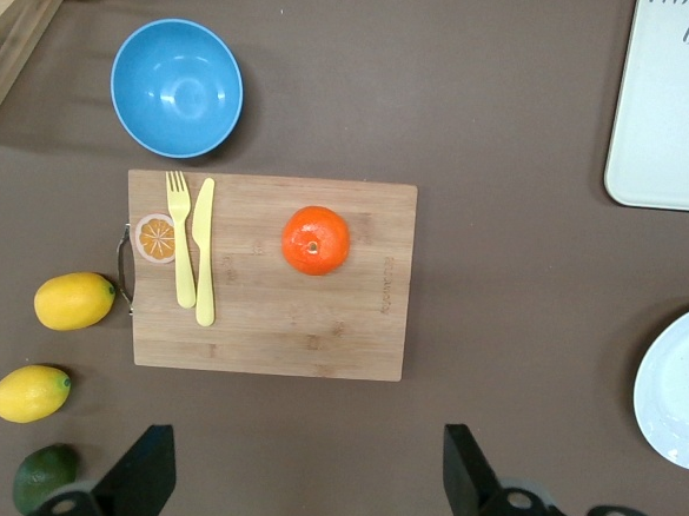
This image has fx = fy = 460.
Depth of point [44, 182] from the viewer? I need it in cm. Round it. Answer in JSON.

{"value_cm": 53}

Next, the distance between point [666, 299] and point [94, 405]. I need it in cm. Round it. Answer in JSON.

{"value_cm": 72}

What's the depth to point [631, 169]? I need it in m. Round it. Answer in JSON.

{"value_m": 0.52}

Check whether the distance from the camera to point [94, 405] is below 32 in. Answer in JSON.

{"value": true}

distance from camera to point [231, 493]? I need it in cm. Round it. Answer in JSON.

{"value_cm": 59}

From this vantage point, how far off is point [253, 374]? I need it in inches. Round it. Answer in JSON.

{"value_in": 22}

